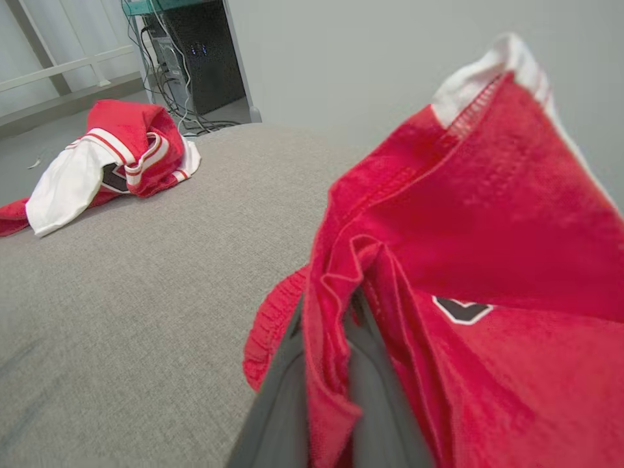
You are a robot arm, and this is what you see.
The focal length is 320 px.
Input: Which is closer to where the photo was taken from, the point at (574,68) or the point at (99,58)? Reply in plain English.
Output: In this photo, of the point at (574,68) and the point at (99,58), the one closer to the camera is the point at (574,68).
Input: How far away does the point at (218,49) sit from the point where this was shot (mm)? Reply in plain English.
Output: The depth of the point at (218,49) is 1540mm.
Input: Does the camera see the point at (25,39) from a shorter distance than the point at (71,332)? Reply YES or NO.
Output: NO
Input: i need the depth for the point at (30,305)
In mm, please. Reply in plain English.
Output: The z-distance from the camera to the point at (30,305) is 250mm.
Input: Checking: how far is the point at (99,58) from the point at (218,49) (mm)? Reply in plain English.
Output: The distance separating the point at (99,58) and the point at (218,49) is roughly 1022mm.
